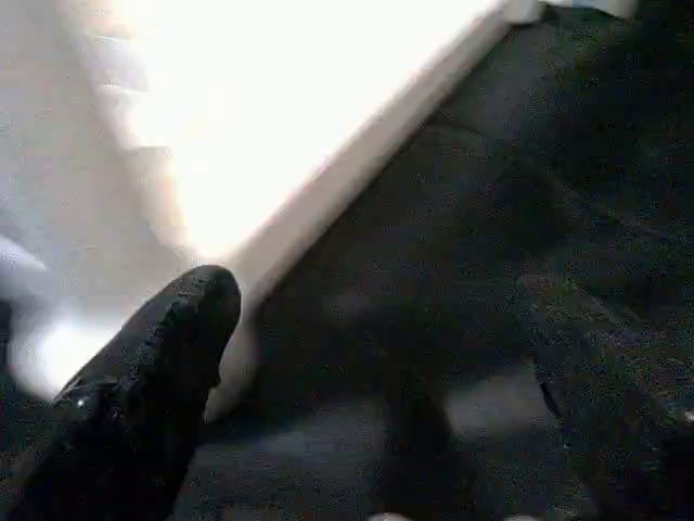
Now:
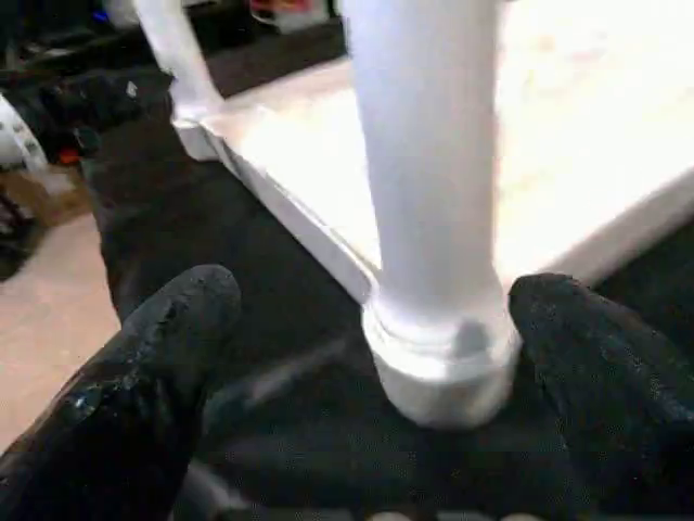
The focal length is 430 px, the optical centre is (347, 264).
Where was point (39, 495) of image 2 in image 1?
on the gripper
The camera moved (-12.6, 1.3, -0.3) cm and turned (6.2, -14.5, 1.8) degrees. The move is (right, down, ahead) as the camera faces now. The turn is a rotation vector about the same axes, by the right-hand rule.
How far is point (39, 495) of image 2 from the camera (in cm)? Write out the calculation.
Same point in image 1: it moves with the camera, so can't triangulate
Depth ≈ 5.2 cm
